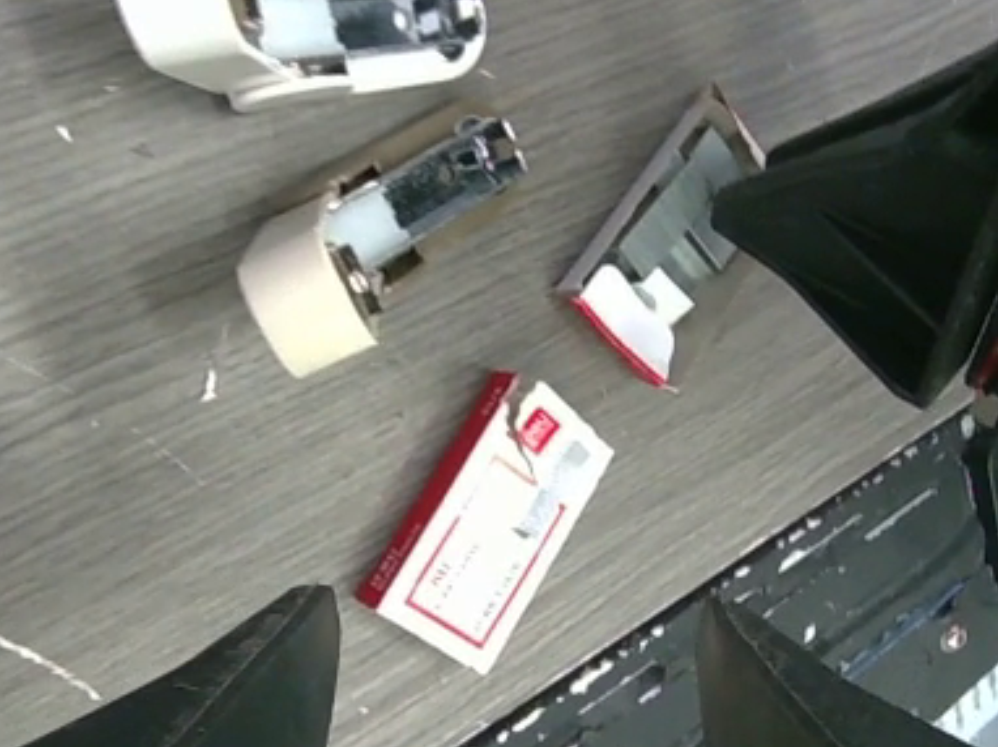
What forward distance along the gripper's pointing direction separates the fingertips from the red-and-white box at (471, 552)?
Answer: Looks like 2.7 in.
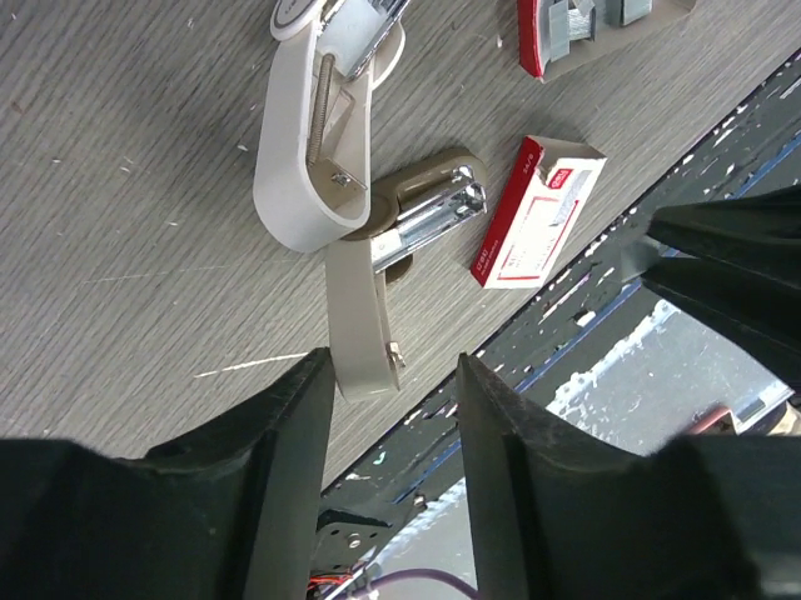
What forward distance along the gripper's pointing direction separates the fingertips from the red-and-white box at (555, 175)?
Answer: Looks like 3.1 in.
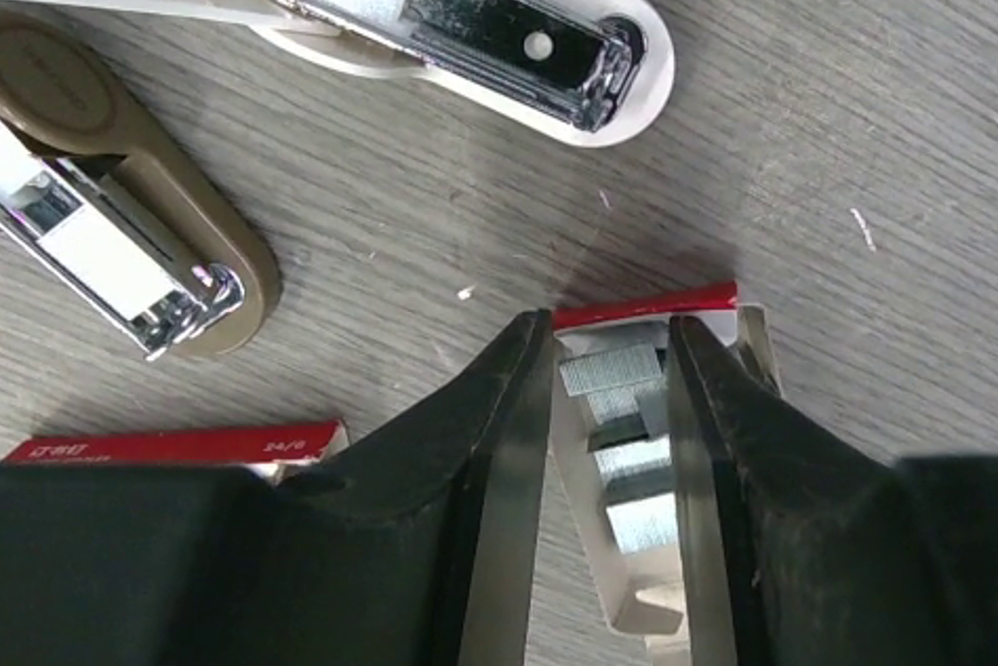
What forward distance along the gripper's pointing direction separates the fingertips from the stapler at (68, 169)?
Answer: Looks like 0.4 in.
